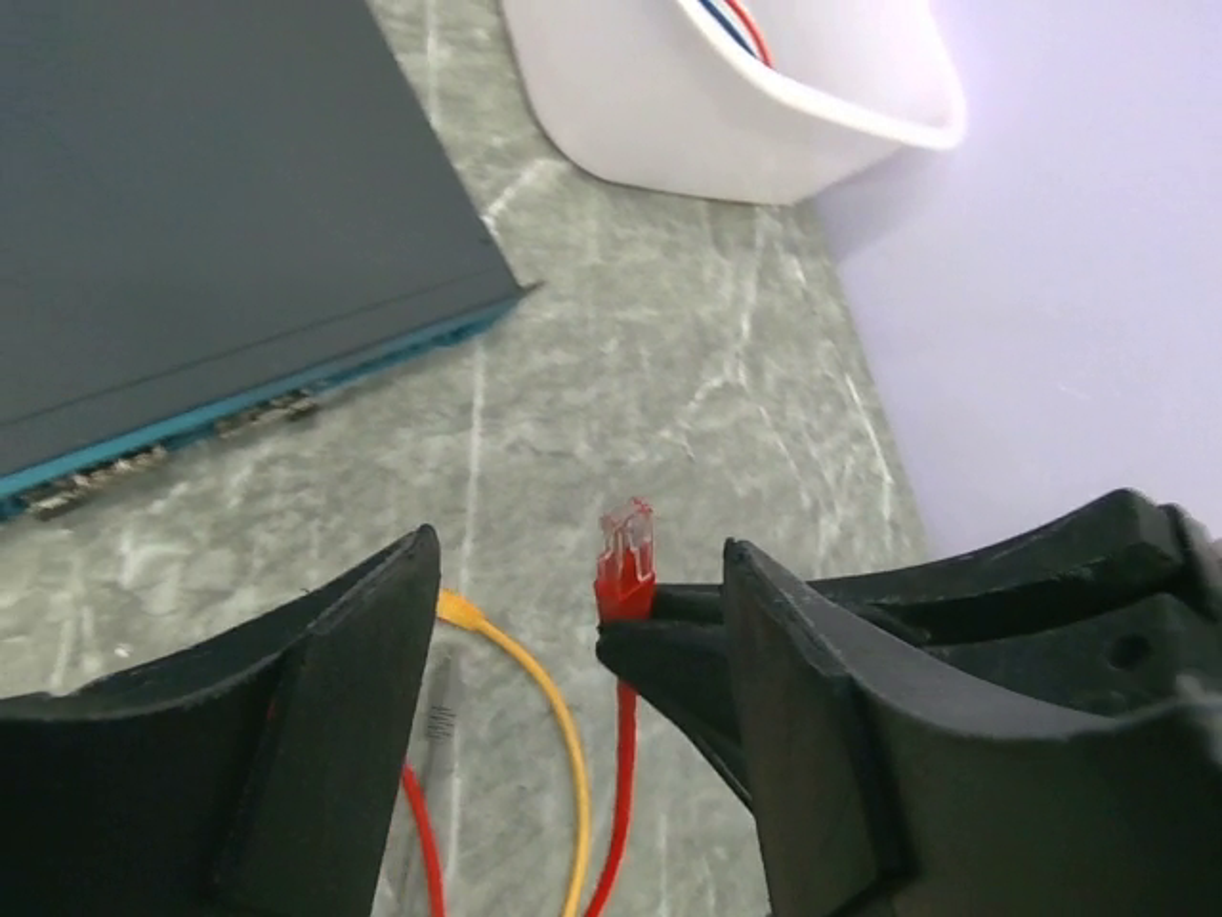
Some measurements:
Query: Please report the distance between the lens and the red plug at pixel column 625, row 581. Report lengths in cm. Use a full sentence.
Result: Looking through the camera, the red plug at pixel column 625, row 581 is about 17.5 cm away.
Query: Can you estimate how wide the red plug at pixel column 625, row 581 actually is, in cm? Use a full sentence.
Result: The width across the red plug at pixel column 625, row 581 works out to 1.3 cm.
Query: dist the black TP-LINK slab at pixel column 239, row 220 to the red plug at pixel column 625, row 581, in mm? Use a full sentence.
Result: The segment joining the black TP-LINK slab at pixel column 239, row 220 and the red plug at pixel column 625, row 581 has a length of 237 mm.
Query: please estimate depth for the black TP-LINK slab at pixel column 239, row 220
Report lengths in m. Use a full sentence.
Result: The depth of the black TP-LINK slab at pixel column 239, row 220 is 0.303 m.
